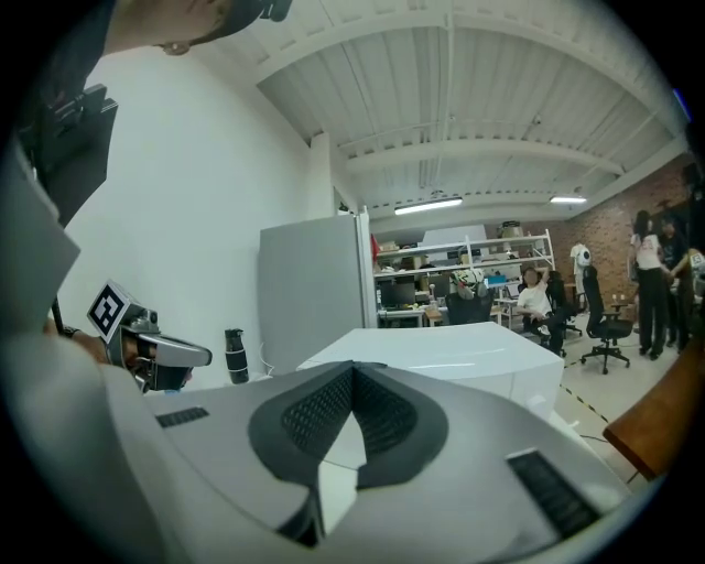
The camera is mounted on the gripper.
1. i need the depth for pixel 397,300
305.3 centimeters.
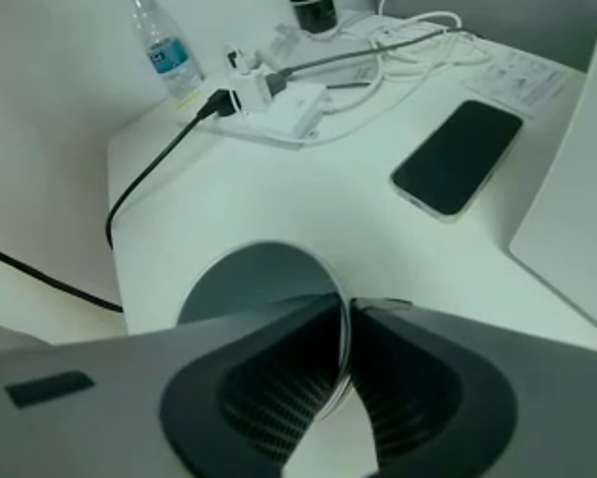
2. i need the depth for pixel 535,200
11.7 centimeters.
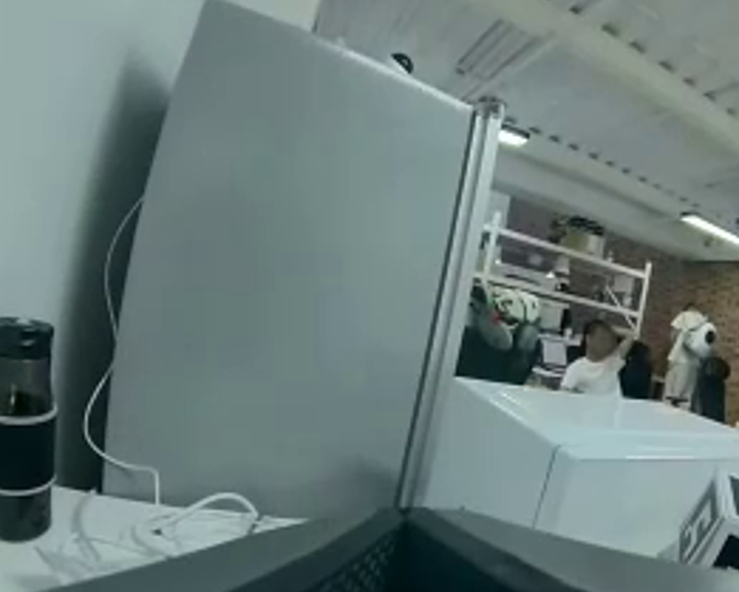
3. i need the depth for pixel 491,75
284.5 centimeters.
